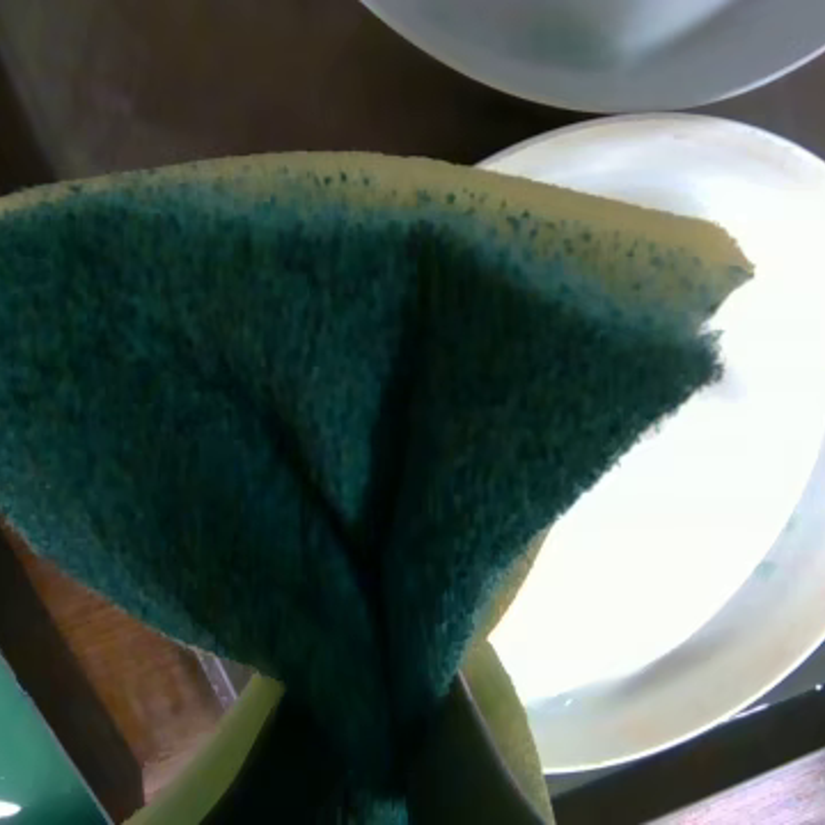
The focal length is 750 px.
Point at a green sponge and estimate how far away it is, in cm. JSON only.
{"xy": [301, 365], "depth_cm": 6.7}
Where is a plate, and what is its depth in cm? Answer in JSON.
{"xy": [709, 560], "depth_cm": 23.6}
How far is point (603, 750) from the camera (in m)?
0.240
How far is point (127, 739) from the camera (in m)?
0.218
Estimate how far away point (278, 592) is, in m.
0.071
